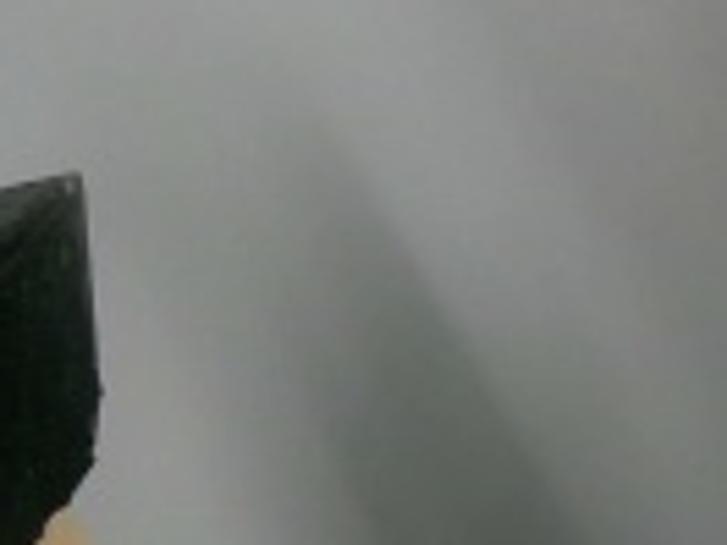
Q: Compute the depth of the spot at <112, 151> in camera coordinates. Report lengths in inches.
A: About 6.8 inches.
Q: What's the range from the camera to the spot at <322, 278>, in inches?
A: About 6.5 inches.
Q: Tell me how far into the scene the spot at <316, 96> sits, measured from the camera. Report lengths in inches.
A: About 6.7 inches.
